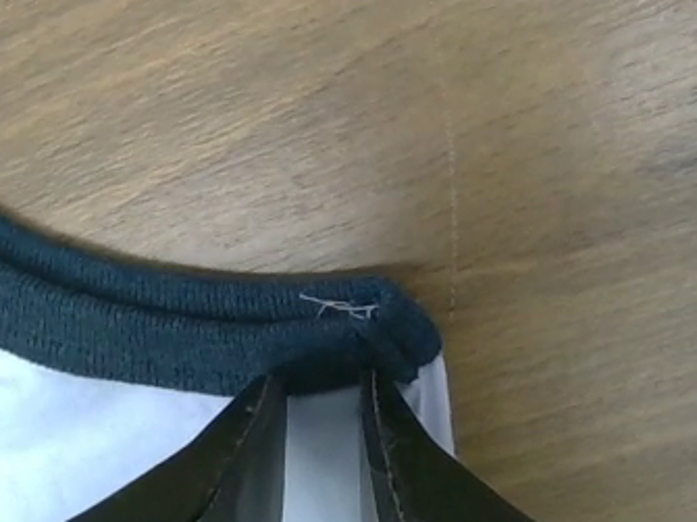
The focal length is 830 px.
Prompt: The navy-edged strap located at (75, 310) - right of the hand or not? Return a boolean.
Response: false

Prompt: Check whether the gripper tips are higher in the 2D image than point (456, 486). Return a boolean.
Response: true

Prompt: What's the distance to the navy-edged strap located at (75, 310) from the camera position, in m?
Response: approx. 0.158 m

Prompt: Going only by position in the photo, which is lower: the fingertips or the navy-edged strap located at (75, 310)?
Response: the fingertips

